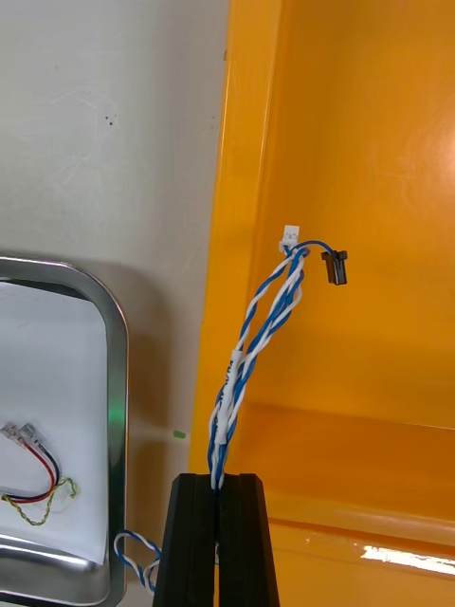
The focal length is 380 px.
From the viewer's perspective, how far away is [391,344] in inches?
8.29

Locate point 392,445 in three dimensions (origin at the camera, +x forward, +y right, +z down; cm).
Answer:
(20.9, 9.7, 8.0)

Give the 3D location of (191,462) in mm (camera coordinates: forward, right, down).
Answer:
(170, -13, 72)

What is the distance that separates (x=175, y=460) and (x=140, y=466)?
26 millimetres

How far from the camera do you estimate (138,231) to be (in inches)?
8.20

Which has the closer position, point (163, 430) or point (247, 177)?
point (247, 177)

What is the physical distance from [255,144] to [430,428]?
19.8 cm

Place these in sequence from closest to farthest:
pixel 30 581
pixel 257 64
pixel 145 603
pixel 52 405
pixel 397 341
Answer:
pixel 257 64 < pixel 397 341 < pixel 52 405 < pixel 30 581 < pixel 145 603

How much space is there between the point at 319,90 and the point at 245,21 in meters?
0.08

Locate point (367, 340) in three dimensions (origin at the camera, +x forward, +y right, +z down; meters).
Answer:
(0.211, 0.084, 0.021)

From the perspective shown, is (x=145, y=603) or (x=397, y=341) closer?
(x=397, y=341)

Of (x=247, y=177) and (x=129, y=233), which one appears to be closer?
(x=247, y=177)

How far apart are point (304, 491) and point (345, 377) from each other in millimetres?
73

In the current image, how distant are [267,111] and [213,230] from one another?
0.04m

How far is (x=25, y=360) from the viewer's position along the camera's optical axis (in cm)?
23.7

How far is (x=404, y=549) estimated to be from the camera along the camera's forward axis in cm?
17.3

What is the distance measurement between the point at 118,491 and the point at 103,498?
0.05m

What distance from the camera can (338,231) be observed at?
19.6 centimetres

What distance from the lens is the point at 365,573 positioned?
0.18m

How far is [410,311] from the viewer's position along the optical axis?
20.4 cm

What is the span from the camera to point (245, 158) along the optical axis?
0.13 m

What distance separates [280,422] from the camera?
0.718ft

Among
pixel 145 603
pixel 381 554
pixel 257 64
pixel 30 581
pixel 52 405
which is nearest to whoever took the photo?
pixel 257 64
